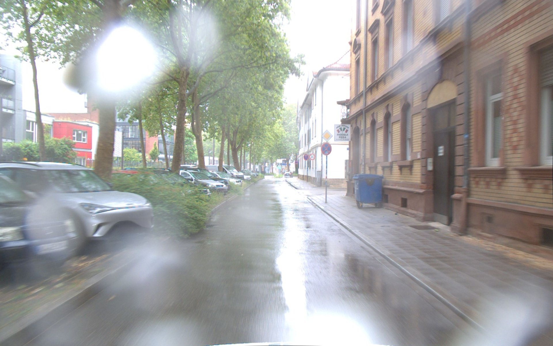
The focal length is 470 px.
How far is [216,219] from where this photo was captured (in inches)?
582

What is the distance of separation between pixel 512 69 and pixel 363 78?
14372mm

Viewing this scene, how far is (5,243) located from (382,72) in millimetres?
16386

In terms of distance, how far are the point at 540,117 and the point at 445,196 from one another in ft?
15.4

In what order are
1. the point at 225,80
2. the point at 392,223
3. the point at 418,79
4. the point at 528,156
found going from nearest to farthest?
the point at 528,156 → the point at 392,223 → the point at 418,79 → the point at 225,80

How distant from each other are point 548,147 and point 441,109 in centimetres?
509

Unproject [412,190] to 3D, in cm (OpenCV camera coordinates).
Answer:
(419, 61, 1487)

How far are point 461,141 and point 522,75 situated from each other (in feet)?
8.67

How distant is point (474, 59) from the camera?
10.6 metres

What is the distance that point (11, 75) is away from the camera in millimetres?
46577

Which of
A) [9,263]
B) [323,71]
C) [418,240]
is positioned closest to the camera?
[9,263]

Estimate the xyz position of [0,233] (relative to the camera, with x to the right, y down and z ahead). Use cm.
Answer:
(-358, 77, 595)

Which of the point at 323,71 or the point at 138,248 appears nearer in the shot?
the point at 138,248

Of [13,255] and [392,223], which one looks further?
[392,223]

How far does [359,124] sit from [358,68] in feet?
10.4

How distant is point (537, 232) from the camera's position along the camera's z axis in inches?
318

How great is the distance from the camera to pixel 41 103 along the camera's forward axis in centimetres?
2555

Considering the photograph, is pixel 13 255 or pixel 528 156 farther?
pixel 528 156

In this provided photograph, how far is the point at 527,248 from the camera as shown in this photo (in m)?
8.30

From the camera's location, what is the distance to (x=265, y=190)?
22.3m

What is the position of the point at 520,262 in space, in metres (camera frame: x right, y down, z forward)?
(3.81, 1.40, 7.41)

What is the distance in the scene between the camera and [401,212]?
16.0 metres

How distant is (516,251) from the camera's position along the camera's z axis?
27.1 feet
